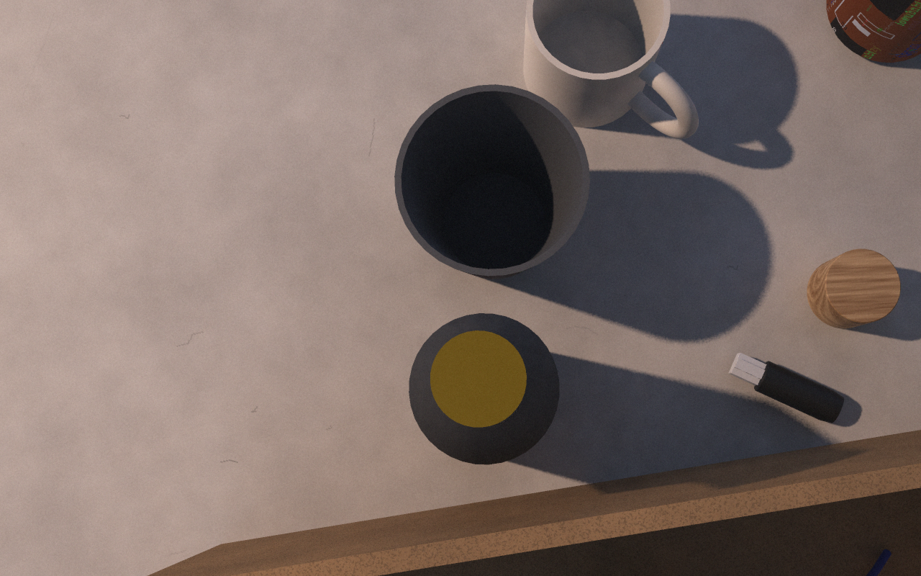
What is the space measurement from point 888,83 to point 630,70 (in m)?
0.170

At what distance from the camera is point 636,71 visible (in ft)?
1.633

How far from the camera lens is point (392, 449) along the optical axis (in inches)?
21.90

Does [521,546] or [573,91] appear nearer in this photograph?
[521,546]

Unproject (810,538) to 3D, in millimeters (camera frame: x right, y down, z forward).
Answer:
(178, 127, 539)

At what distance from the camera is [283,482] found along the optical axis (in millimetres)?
556

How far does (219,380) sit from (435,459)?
123 millimetres

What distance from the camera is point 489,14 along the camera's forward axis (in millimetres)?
584

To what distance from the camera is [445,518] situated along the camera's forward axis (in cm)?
48.4

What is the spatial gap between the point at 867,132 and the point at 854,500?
0.194 meters

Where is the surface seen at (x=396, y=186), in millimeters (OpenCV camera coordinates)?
(-28, -44, 466)

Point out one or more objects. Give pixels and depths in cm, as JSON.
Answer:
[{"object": "plug", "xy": [788, 387], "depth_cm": 53.7}, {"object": "cylinder", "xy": [854, 289], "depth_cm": 52.4}]

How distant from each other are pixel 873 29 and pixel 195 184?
36.4 cm

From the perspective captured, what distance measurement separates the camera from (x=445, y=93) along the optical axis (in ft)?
1.901

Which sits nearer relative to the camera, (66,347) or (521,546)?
(521,546)

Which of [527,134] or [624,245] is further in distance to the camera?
[624,245]

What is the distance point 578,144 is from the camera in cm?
46.5

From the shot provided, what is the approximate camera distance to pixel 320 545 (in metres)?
0.448
